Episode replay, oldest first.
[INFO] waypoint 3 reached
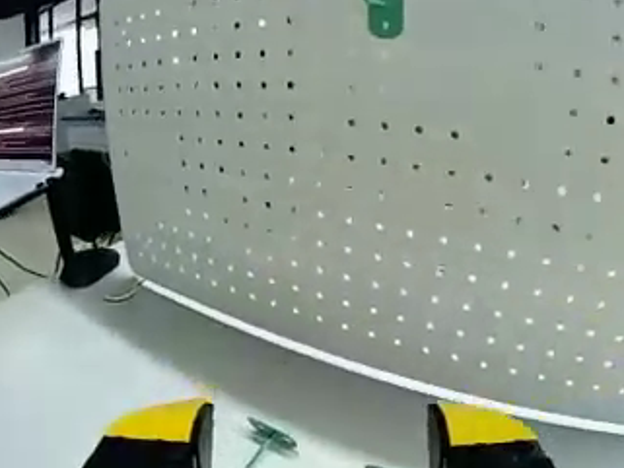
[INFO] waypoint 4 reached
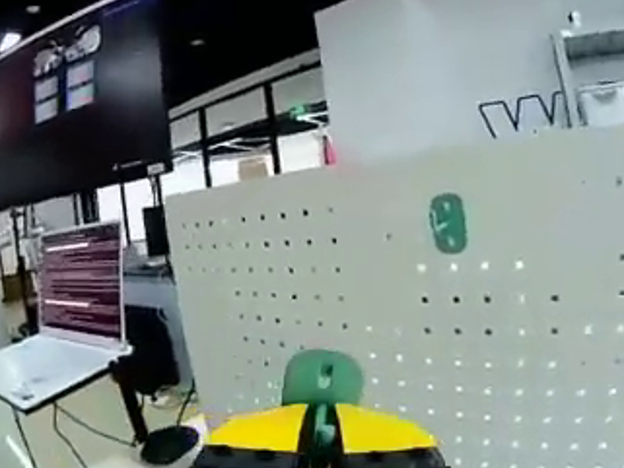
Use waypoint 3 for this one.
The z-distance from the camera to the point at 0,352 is 36.0 cm.
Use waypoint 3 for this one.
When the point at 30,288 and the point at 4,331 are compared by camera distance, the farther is the point at 30,288.
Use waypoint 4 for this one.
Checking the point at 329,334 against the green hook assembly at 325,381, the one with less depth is the green hook assembly at 325,381.
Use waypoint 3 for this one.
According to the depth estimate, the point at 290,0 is 27.1 cm from the camera.
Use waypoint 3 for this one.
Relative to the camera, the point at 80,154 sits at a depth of 229.4 cm.
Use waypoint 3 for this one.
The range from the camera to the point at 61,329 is 41.4 cm.
